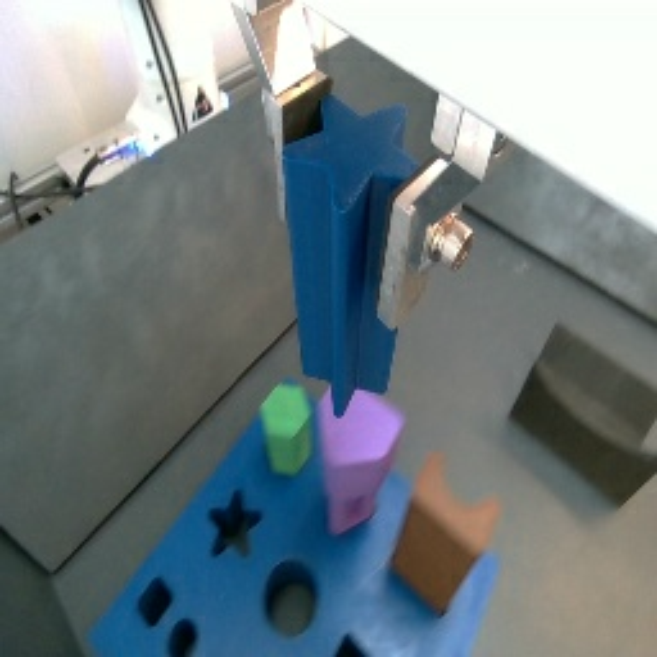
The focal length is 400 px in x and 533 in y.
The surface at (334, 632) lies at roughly 30 centimetres from the camera.
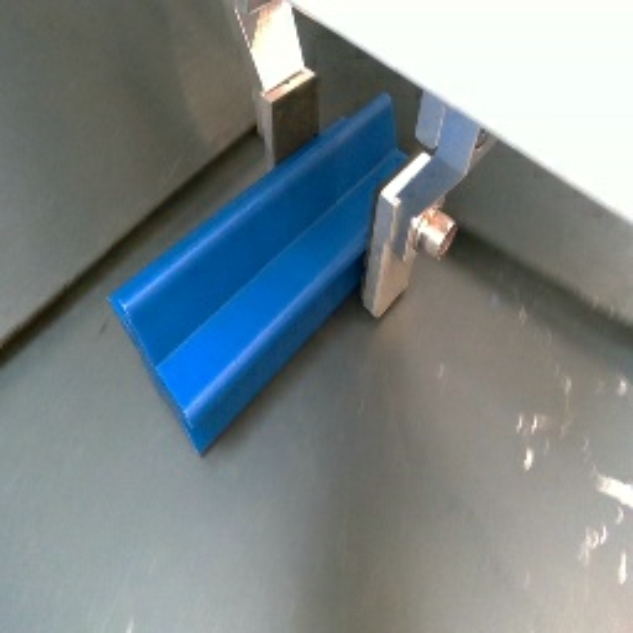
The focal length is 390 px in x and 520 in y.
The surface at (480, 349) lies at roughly 13 centimetres from the camera.
